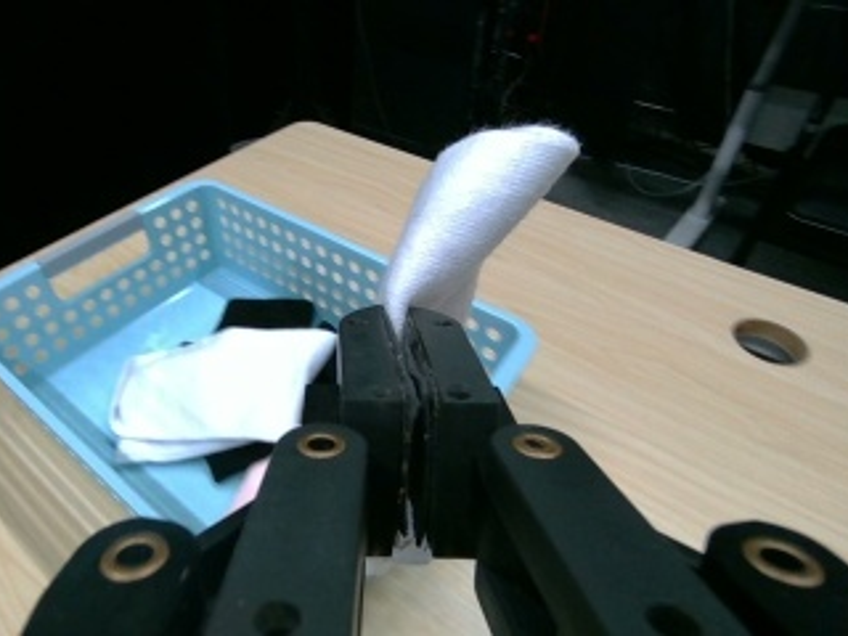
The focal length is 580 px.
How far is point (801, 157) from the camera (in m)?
0.964
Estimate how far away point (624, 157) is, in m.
1.892
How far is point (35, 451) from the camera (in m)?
0.370
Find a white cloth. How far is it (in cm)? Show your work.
Position in the image: (210, 393)
Edges: (111, 413), (317, 371)
Span in pixels = √((317 - 111)² + (413 - 371)²) = 210 px
Actual span ≈ 13.6 cm
Distance from the camera = focal length × actual span / span in pixels = 580 × 13.6 / 210 = 37.6 cm
